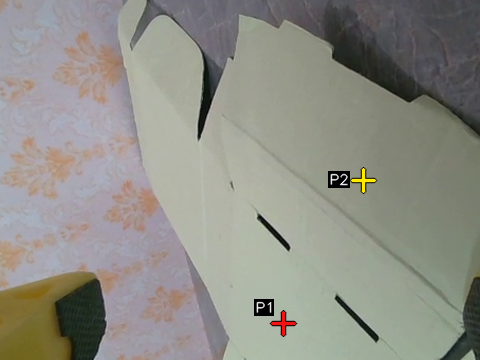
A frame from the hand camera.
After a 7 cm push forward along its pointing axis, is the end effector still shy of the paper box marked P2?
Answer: No.
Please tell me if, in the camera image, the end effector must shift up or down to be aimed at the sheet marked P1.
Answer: Down.
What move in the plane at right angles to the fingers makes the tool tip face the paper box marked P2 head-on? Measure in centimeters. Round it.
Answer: Right: 2 cm; up: 1 cm.
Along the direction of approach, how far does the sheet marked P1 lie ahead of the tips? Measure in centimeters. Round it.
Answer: 6 cm.
